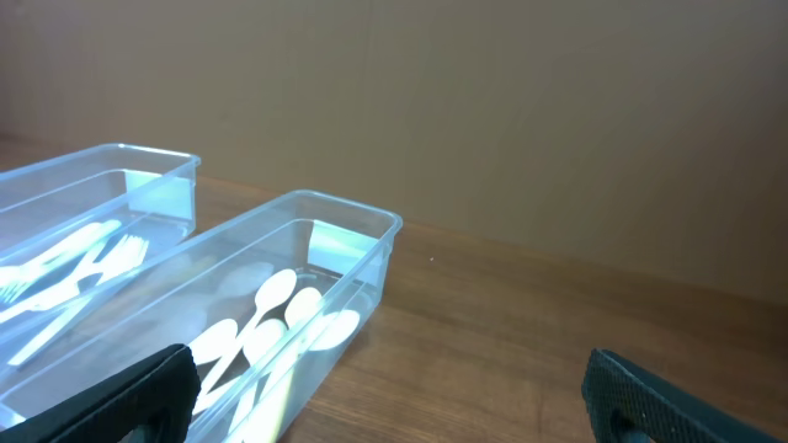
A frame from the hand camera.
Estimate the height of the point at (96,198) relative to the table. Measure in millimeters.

42

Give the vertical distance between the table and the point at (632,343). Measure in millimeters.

0

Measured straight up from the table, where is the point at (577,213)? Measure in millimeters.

71

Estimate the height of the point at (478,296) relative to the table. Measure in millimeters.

0

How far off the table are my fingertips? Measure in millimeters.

194

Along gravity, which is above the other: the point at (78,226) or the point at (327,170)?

point at (327,170)

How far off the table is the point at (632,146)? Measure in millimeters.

179

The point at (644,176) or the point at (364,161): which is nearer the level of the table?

point at (364,161)

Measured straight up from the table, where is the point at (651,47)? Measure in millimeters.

295

